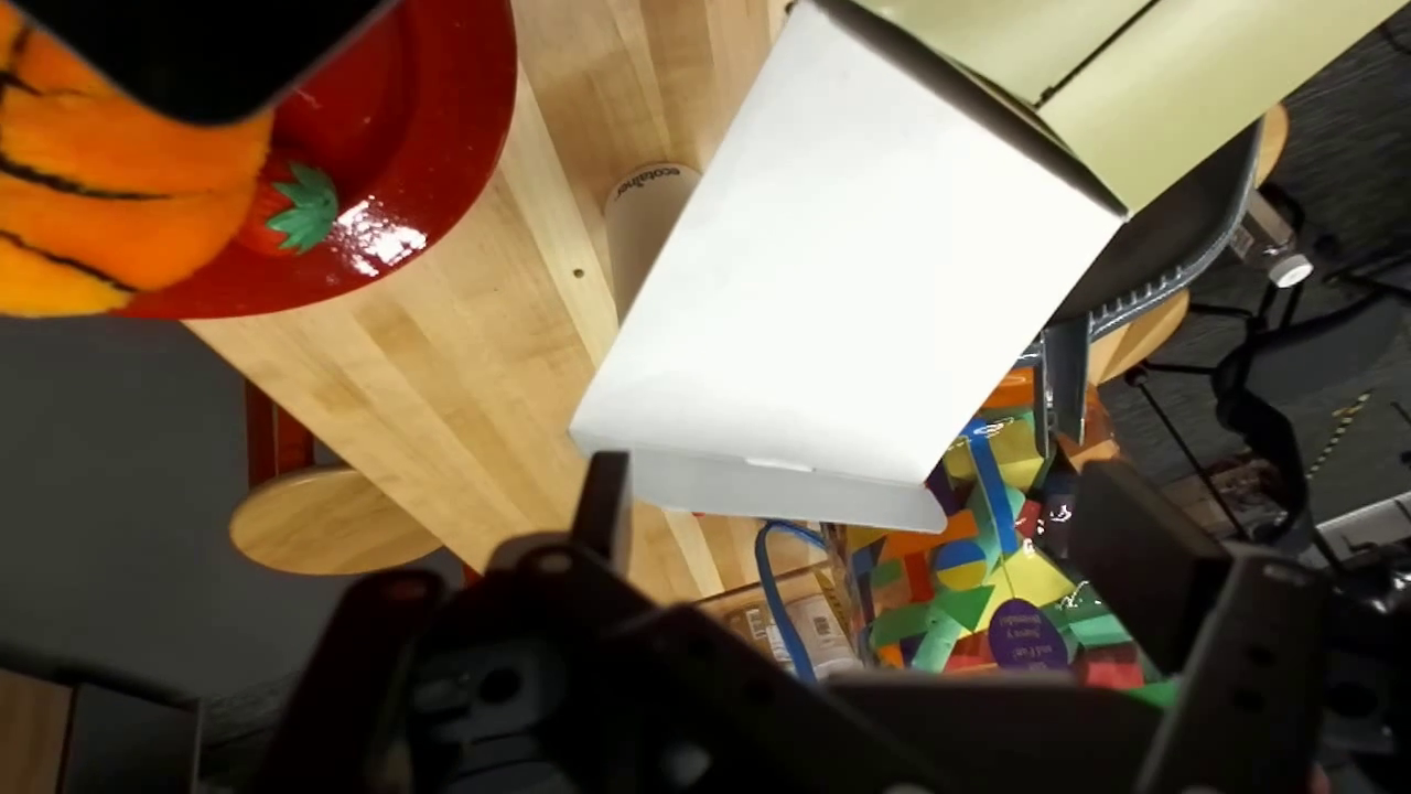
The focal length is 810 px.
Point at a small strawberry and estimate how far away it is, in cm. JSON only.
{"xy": [291, 216], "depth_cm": 31.5}
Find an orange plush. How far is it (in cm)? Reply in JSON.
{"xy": [125, 180], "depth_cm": 22.2}
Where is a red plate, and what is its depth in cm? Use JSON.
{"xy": [394, 119], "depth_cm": 32.5}
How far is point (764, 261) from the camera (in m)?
0.196
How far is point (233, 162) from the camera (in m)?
0.248
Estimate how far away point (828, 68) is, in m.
0.173
